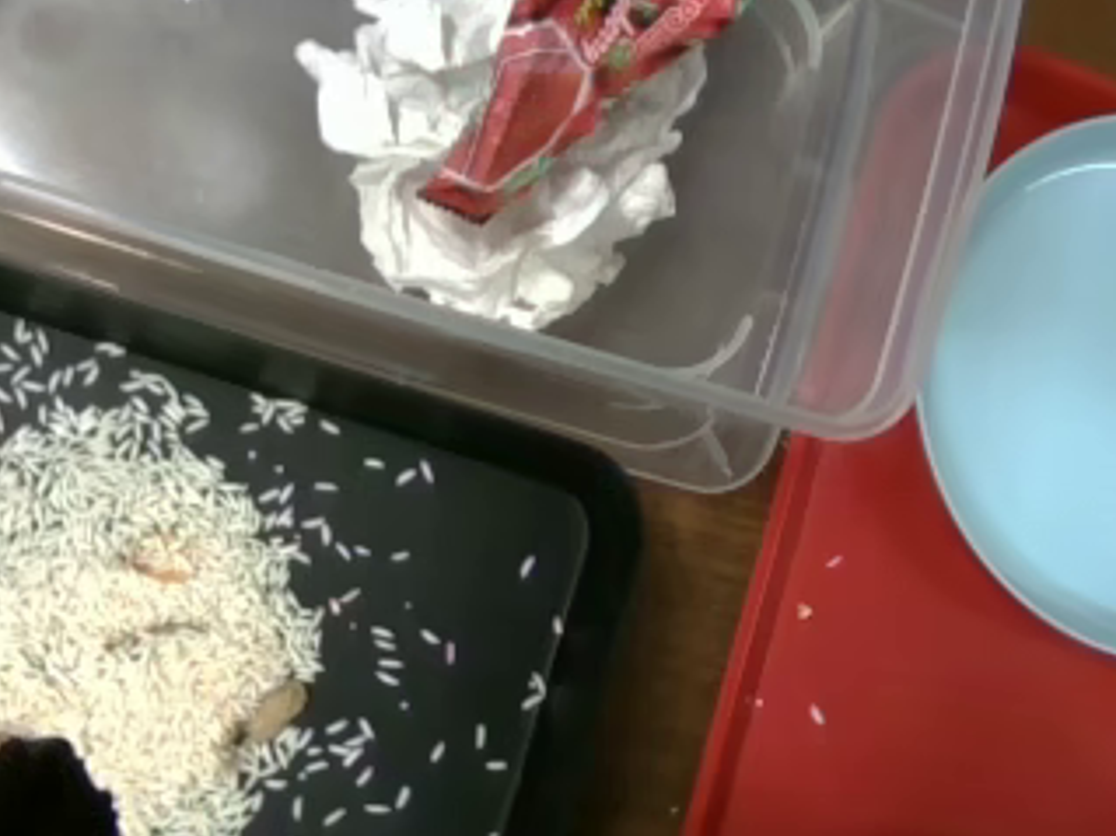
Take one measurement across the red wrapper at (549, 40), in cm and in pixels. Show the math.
Real size ≈ 4.0 cm
Endpoints: (516, 3), (607, 105)
Apparent size = √((607 - 516)² + (105 - 3)²) = 137 px
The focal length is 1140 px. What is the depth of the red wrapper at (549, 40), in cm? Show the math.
Distance = focal length · real size / apparent size = 1140 · 4.0 / 137 = 33.3 cm
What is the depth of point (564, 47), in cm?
32.7
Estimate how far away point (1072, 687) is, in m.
0.376
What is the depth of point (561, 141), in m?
0.315
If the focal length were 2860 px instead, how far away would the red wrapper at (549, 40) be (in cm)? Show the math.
Distance = focal length · real size / apparent size = 2860 · 4.0 / 137 = 83.5 cm
